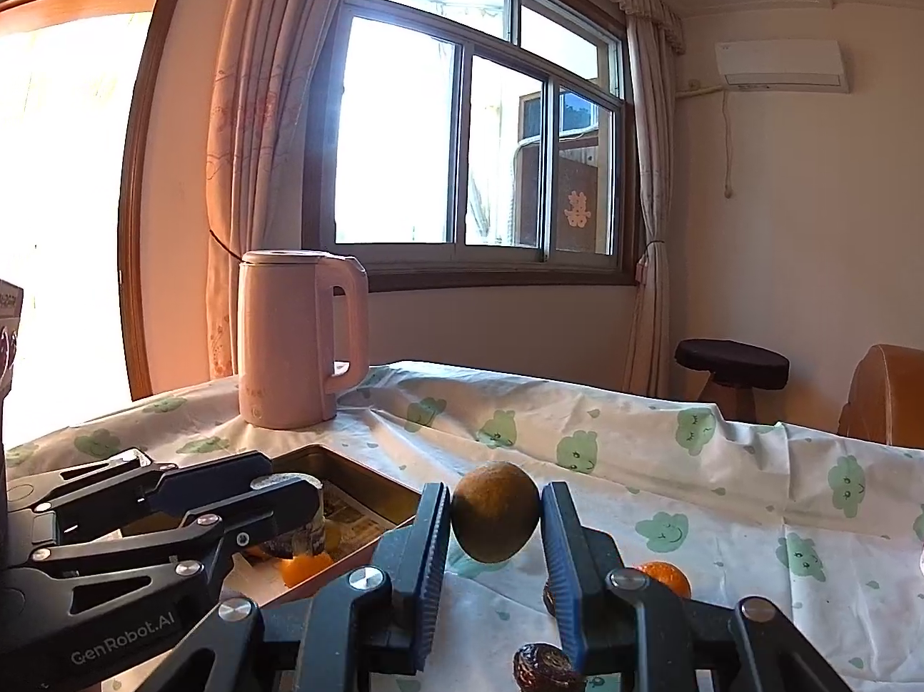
Which would survive longer if the image were gradually cropped from the right: the pink jug at x=293, y=377 or the wrinkled brown date at x=543, y=673? The pink jug.
Suppose a depth sensor's output is colored so far things are bright and near things are dark. Which of the wrinkled brown date at x=543, y=673 or the pink jug at x=293, y=377 shows up darker? The wrinkled brown date.
Pulled directly away from the camera, would the wrinkled brown date at x=543, y=673 lead the way ahead of the round brown-green fruit at x=495, y=509? Yes.
